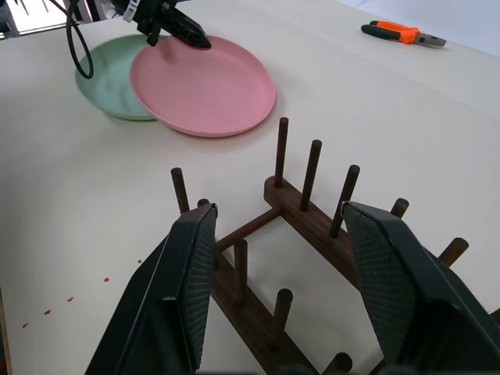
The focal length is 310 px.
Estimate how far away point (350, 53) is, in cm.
51.9
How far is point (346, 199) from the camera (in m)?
0.23
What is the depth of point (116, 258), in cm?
26.3
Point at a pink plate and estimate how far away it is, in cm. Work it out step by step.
Position in the image: (214, 91)
Endpoints: (132, 87), (273, 87)
Apparent size = 273 − 132 = 141 px
True size ≈ 18.0 cm
Distance from the camera = focal length × true size ÷ apparent size = 310 × 18.0 ÷ 141 = 39.6 cm
